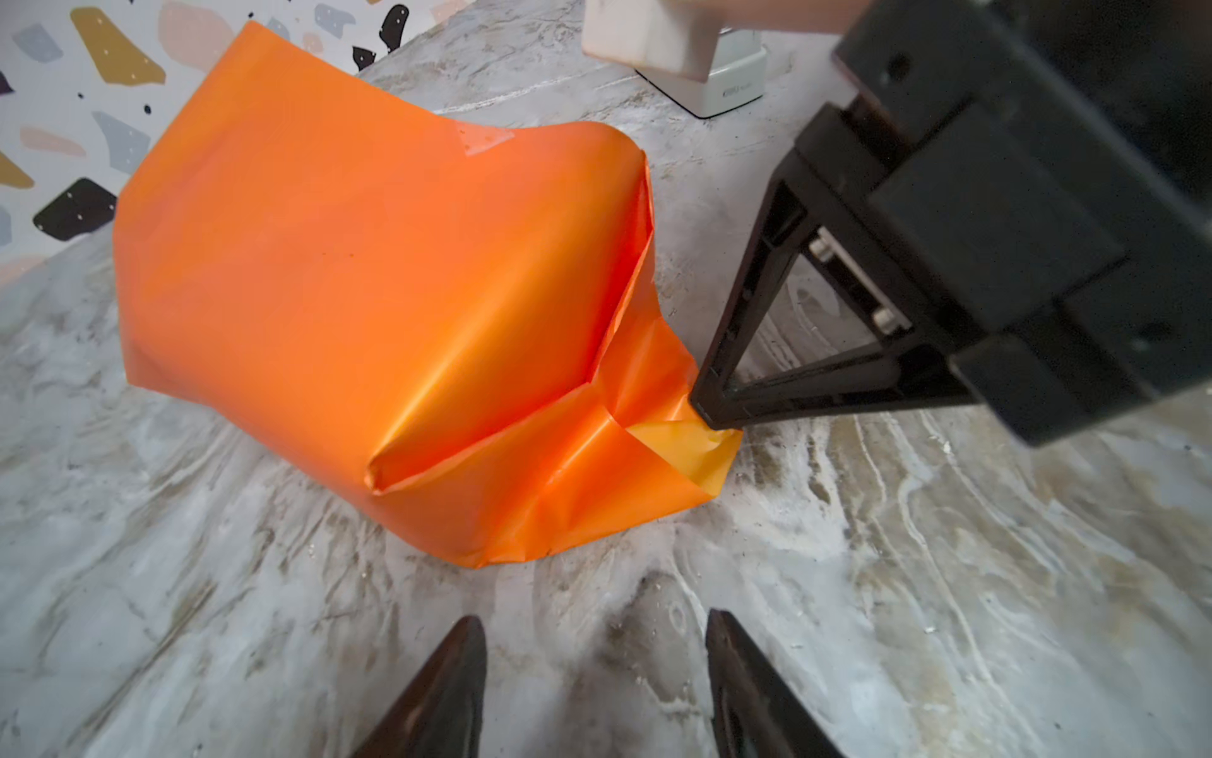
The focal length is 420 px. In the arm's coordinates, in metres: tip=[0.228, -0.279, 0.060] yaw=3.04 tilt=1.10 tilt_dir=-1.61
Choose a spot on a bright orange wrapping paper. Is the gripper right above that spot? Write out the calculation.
Bright orange wrapping paper: pixel (385, 272)
Where the gripper would land: (621, 661)
Gap right in the picture: about -0.059 m
Gap up in the picture: about 0.087 m
Picture right, in the arm's axes = (cos(yaw), sin(yaw)) = (cos(3.04), sin(3.04)) = (-0.995, 0.101)
Picture up, in the arm's axes = (-sin(yaw), cos(yaw)) = (-0.101, -0.995)
Move = gap right * picture right + gap up * picture up = -0.059 * (-0.995, 0.101) + 0.087 * (-0.101, -0.995) = (0.050, -0.093) m
Target = tip + move = (0.228, -0.279) + (0.050, -0.093) = (0.278, -0.372) m
Length of the move = sqrt(0.050^2 + (-0.093)^2) = 0.106 m
Lined up (within 0.02 m)? 0.106 >= 0.02, so no
